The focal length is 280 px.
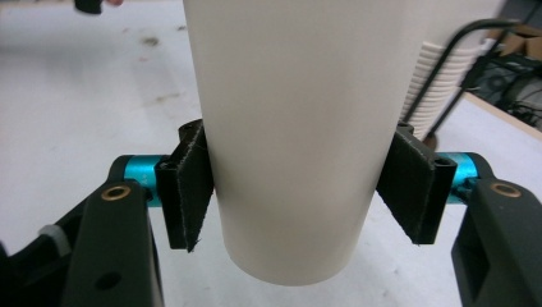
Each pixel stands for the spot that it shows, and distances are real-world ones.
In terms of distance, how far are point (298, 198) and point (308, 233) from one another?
1.5 centimetres

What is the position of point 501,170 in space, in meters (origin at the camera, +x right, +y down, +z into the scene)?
(0.227, 0.017, 0.271)

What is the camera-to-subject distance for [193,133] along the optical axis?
3.60 inches

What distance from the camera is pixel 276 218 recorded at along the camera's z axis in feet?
0.275

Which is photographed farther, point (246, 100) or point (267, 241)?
point (267, 241)

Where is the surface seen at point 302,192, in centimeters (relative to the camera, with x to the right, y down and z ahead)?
(0.9, 1.1, 7.8)

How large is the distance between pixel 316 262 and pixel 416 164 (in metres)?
0.046

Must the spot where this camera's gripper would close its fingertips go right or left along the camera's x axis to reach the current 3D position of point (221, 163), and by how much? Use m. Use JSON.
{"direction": "left", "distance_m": 0.024}

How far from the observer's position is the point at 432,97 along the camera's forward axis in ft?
0.742

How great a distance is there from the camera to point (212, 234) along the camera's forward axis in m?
0.185

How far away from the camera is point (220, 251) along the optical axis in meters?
0.178

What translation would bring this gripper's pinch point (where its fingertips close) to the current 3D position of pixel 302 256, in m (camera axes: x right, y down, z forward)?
(0.002, 0.028, -0.021)

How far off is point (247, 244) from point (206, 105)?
0.160ft

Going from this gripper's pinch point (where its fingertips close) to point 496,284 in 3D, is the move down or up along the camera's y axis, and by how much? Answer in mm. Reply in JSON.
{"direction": "down", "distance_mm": 19}

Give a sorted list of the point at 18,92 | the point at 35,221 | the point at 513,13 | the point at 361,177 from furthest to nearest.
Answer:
1. the point at 513,13
2. the point at 18,92
3. the point at 35,221
4. the point at 361,177

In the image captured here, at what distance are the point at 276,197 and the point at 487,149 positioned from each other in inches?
12.44

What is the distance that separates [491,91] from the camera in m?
1.410

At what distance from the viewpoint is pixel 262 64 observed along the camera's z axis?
6.1 cm

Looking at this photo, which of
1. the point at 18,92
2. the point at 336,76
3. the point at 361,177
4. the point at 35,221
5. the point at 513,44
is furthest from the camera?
the point at 513,44

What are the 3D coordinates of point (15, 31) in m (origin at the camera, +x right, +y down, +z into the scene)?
(-0.328, -0.157, 0.356)

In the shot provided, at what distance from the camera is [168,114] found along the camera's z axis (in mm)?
271

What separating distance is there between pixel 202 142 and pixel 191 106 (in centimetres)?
20.7

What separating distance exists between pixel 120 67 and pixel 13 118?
119mm

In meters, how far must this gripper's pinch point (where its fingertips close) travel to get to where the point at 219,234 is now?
0.098

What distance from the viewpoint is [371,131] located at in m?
0.073

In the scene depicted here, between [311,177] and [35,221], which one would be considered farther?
[35,221]

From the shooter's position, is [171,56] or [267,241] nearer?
[267,241]
